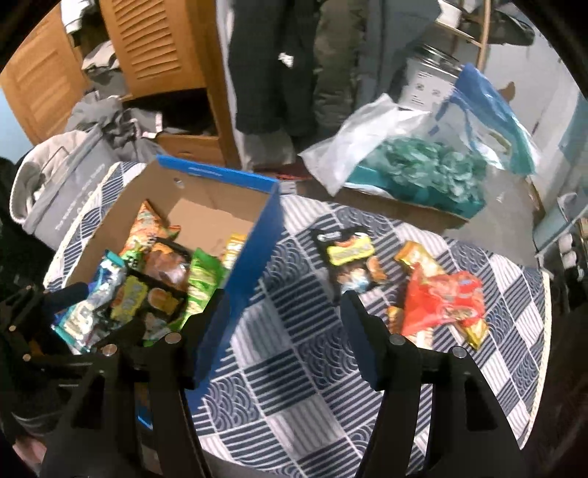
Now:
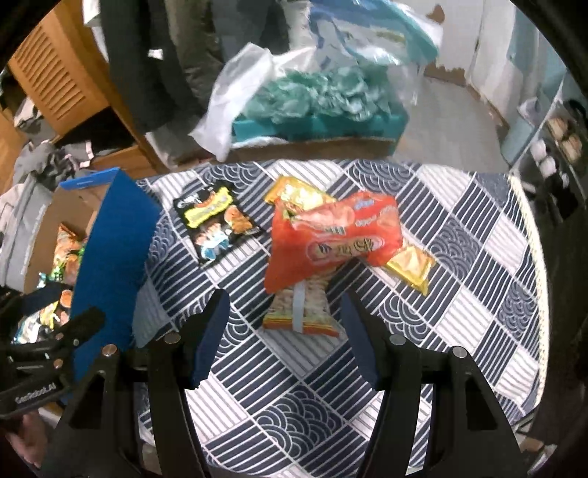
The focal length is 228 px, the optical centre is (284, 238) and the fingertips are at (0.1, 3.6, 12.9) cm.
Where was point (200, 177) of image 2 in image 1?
[334, 213]
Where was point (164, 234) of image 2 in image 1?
[292, 258]
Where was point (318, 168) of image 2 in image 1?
[432, 239]
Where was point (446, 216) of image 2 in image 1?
[499, 296]
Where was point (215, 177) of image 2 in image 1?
[351, 220]
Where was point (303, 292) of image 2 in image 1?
[422, 340]
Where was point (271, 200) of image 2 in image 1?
[402, 259]
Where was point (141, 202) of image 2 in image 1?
[274, 218]
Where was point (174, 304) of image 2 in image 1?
[299, 332]
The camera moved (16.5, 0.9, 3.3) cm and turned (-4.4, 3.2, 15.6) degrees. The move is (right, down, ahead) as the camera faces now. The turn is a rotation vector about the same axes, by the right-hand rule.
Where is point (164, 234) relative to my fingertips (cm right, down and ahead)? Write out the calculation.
Same point in image 1: (292, 258)
Lens distortion: too large to triangulate
Depth ≈ 28.6 cm
Right of the camera ≈ -16.8 cm
Down from the camera ≈ -0.5 cm
From the fingertips = (right, down, depth) − fingertips = (-16.8, -0.5, 28.6) − (0.1, 3.6, 12.9) = (-16.9, -4.1, 15.7) cm
Is that point where the fingertips would close? no
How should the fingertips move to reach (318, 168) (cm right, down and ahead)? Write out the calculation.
Same point in image 1: (432, 239)
Lens distortion: too large to triangulate
Depth ≈ 28.8 cm
Right of the camera ≈ 4.4 cm
Down from the camera ≈ -9.2 cm
From the fingertips = (right, down, depth) − fingertips = (4.4, -9.2, 28.8) − (0.1, 3.6, 12.9) = (4.3, -12.8, 15.9) cm
Is that point where the fingertips would close? no
